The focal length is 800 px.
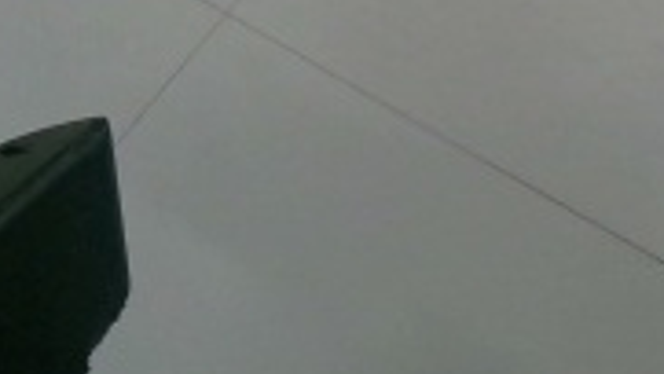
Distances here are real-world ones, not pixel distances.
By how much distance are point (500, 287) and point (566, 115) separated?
0.149ft

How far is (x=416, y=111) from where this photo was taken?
0.638 ft

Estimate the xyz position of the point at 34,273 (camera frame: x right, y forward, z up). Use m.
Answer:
(-0.027, 0.078, -0.008)

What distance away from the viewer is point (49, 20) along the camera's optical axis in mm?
216

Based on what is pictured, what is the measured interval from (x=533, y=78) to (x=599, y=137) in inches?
0.86

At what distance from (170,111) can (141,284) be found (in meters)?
0.042

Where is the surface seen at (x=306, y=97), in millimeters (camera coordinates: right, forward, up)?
(-6, 199, 23)

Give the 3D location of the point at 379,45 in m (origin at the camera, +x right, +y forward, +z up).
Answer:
(0.012, 0.202, 0.036)

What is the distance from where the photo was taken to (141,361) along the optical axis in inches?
7.25

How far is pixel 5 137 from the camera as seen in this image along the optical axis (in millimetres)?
204

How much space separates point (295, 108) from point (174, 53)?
36 mm

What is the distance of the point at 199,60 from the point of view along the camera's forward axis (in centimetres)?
20.7

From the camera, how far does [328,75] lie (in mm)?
201

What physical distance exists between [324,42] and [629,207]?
0.281 feet

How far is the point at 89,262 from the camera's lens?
87mm

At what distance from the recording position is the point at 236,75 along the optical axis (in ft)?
0.669

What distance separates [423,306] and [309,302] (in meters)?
0.025

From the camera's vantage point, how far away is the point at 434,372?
17.5cm

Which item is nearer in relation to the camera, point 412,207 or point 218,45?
point 412,207
